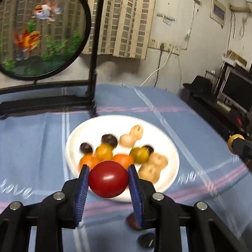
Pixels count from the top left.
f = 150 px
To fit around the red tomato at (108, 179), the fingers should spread 3 cm.
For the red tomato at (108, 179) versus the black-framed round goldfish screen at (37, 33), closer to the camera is the red tomato.
